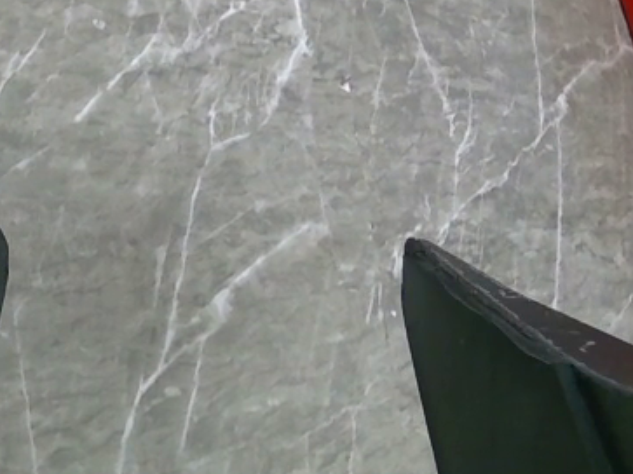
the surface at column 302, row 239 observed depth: 426 mm
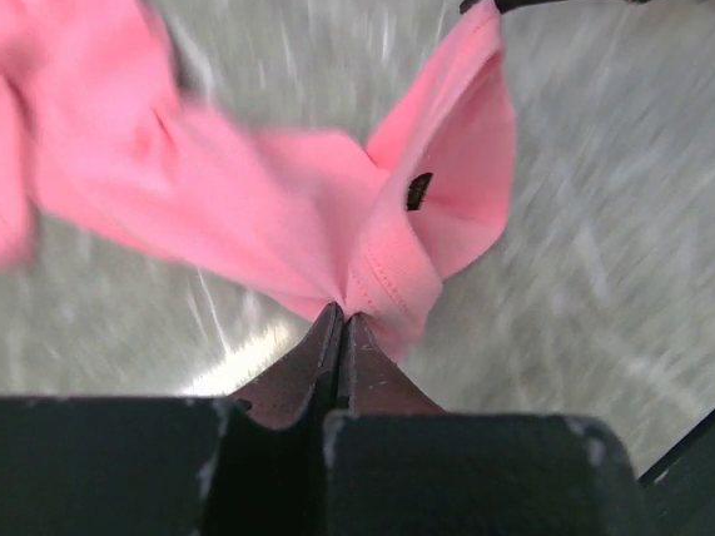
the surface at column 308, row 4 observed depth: 411 mm
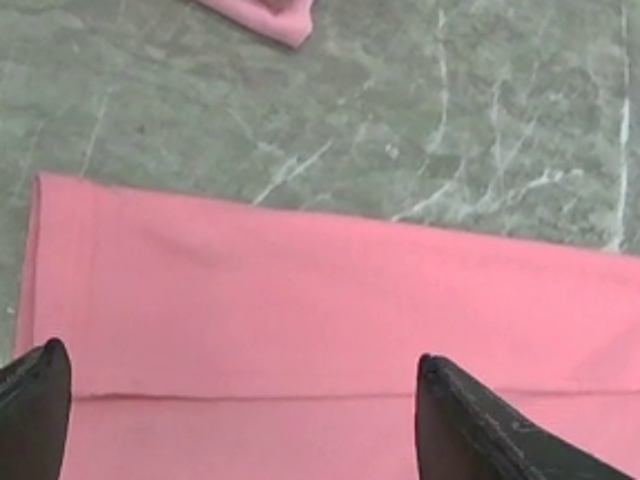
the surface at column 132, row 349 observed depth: 353 mm
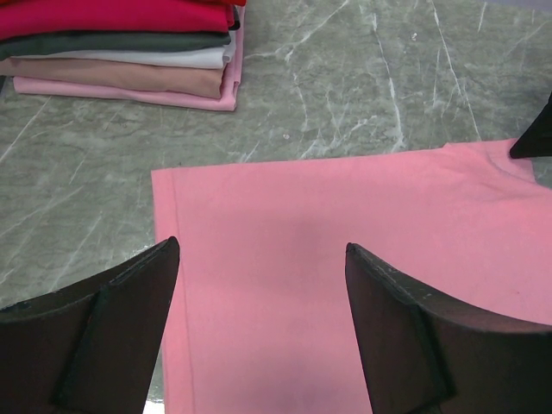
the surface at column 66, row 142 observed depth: 370 mm
